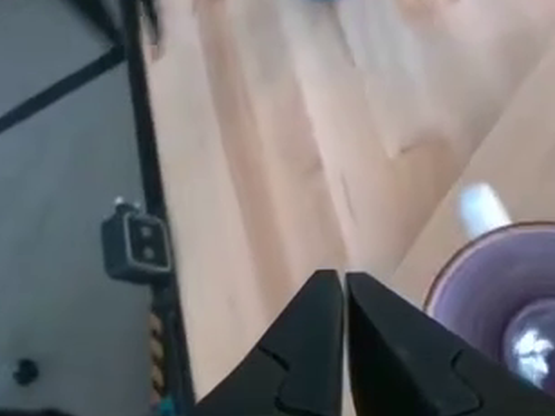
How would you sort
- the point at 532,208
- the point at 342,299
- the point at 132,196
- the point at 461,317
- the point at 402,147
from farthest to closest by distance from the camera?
the point at 132,196, the point at 402,147, the point at 532,208, the point at 461,317, the point at 342,299

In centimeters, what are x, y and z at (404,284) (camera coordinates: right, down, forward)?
(7.2, 4.3, 33.2)

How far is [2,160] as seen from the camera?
6.483 feet

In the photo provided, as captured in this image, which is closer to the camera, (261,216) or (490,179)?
(490,179)

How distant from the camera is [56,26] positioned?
202.1cm

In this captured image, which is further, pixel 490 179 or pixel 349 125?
pixel 349 125

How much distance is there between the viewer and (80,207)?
1733mm

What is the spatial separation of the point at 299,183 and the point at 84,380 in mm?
1322

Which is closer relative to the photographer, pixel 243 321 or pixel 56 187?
pixel 243 321

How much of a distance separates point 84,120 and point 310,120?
152.7 cm

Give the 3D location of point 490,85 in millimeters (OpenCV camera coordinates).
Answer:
(141, -81, 384)

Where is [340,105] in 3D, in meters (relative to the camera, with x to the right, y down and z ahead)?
(0.047, -0.076, 0.437)

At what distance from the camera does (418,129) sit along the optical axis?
40.1 centimetres

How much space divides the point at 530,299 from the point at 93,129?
1.728m

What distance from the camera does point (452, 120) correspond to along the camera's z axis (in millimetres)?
391

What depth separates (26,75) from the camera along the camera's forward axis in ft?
6.703

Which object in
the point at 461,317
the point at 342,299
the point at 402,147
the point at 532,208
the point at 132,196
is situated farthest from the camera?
the point at 132,196

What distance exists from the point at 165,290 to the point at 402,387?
411mm

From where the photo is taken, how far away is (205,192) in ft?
1.568

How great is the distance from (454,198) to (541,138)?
2.22 inches

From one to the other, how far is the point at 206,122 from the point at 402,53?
0.171 metres

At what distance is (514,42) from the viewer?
0.383 m

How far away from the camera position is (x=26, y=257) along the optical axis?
1788 mm
